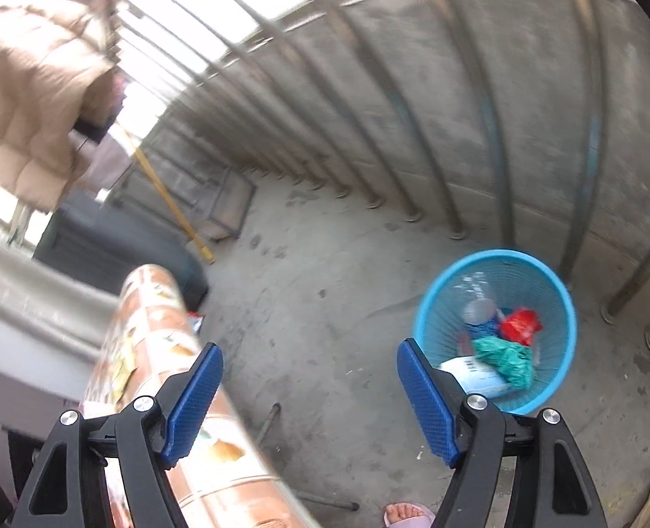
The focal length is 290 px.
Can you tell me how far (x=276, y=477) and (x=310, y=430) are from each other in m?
0.433

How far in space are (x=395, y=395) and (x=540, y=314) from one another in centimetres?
35.8

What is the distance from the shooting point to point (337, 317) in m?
0.760

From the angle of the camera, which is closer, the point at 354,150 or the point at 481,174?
the point at 481,174

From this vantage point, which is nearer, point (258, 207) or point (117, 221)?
point (117, 221)

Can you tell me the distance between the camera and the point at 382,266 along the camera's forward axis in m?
0.744

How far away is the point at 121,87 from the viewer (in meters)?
0.563

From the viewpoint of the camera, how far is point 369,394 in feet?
2.000

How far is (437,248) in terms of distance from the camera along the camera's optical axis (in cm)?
66.7

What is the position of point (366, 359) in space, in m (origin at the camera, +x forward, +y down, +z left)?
(0.656, 0.228, -0.102)

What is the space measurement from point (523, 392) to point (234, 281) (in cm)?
105.5

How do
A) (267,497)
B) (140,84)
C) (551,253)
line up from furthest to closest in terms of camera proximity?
(140,84)
(551,253)
(267,497)

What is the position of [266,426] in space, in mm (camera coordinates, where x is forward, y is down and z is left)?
(651, 426, 150)

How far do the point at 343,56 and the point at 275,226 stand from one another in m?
0.729

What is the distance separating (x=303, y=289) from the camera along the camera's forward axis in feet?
2.891

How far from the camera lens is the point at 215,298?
1.165 m

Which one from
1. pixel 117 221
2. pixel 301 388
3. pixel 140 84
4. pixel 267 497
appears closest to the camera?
pixel 267 497

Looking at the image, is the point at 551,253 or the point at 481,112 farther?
the point at 551,253

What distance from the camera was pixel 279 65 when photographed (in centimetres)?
64.7

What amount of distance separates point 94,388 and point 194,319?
0.665m

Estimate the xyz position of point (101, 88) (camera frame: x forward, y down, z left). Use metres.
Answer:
(0.473, -0.479, 0.580)

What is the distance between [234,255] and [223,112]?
0.621m

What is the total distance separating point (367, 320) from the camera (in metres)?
0.703
